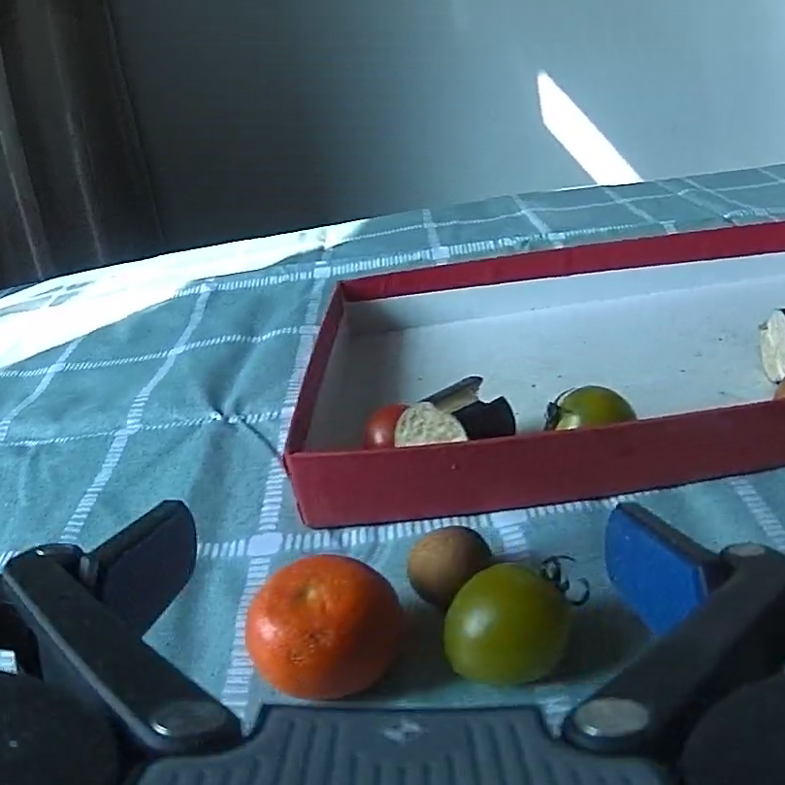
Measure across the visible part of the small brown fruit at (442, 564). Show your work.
True span ≈ 2.6 cm
Endpoints: (415, 591), (476, 532)
Apparent span = √((476 - 415)² + (591 - 532)²) = 85 px
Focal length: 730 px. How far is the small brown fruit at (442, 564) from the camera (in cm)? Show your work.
Depth = focal length × true span / apparent span = 730 × 2.6 / 85 = 22.3 cm
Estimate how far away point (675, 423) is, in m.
0.236
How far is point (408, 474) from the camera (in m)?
0.248
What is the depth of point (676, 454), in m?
0.242
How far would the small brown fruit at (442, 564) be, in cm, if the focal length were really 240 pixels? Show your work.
Depth = focal length × true span / apparent span = 240 × 2.6 / 85 = 7.3 cm
